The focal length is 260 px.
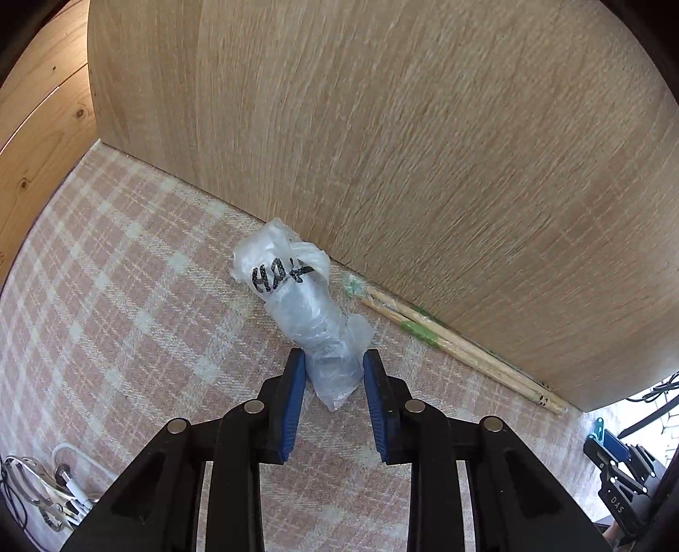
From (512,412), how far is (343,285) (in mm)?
202

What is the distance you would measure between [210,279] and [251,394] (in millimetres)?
87

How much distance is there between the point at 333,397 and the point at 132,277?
17.8 centimetres

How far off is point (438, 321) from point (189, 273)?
19.1cm

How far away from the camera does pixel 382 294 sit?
19.1 cm

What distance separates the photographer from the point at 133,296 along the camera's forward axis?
0.521 ft

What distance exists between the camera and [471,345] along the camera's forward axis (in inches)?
7.45

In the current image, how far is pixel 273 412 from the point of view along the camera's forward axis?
74mm

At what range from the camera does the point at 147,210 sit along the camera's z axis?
18.2 centimetres

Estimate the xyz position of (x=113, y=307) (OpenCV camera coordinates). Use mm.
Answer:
(-179, 19, 152)

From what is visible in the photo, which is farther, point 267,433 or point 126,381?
point 126,381

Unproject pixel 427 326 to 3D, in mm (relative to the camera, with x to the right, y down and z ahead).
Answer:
(69, 33, 188)

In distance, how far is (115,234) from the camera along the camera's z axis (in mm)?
170

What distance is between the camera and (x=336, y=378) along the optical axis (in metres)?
0.127

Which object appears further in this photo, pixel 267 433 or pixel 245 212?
pixel 245 212

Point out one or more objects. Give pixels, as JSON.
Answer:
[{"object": "wooden box", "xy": [403, 149]}, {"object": "crumpled clear plastic bag", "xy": [297, 302]}]

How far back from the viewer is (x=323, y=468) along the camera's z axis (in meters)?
0.149
